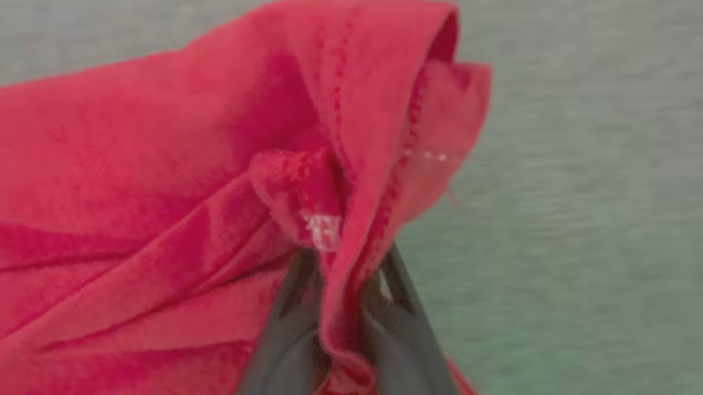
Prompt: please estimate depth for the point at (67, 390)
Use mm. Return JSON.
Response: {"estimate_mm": 137}

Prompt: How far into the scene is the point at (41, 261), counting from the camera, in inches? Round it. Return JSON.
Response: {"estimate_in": 5}

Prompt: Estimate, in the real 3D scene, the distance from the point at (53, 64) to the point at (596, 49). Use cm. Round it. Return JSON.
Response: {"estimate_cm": 17}

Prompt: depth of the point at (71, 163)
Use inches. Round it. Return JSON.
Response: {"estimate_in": 5}

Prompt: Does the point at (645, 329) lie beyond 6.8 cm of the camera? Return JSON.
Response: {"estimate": true}

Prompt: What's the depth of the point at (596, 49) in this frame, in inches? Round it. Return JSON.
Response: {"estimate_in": 6}

